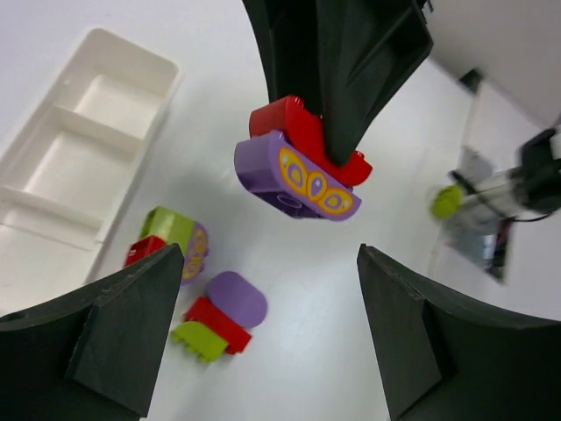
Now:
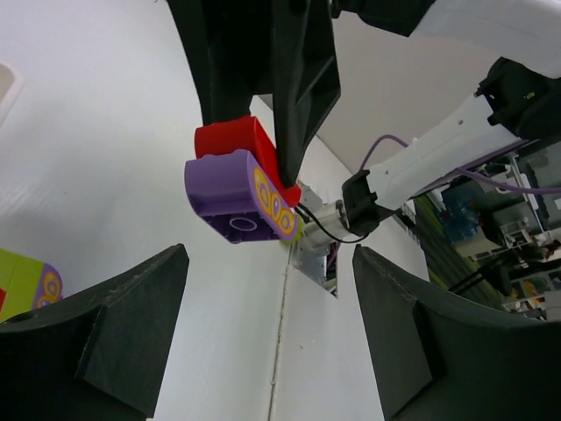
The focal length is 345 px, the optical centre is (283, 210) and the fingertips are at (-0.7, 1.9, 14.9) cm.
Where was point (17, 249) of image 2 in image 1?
[181, 209]
